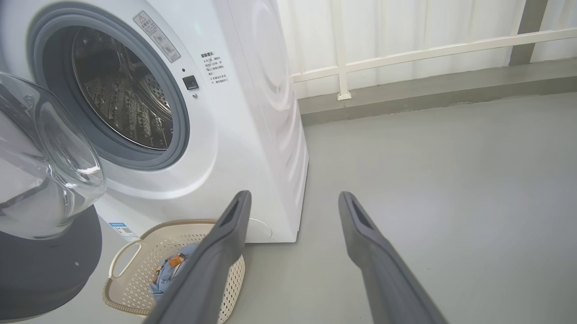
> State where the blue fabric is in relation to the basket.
The blue fabric is inside the basket.
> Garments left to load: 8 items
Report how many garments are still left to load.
There are 8 items left to load.
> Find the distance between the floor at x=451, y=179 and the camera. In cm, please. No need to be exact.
68 cm
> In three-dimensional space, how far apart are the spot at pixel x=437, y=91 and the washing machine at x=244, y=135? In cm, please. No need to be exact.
107 cm
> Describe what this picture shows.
A two-fingered gripper reaches over a grey floor beside an open white front-loading washing machine, with a basket holding some clothes in front of it.
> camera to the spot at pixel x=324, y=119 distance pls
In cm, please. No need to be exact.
121 cm
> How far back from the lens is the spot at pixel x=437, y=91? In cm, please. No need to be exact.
104 cm
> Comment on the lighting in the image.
Bright, even daylight-like lighting.
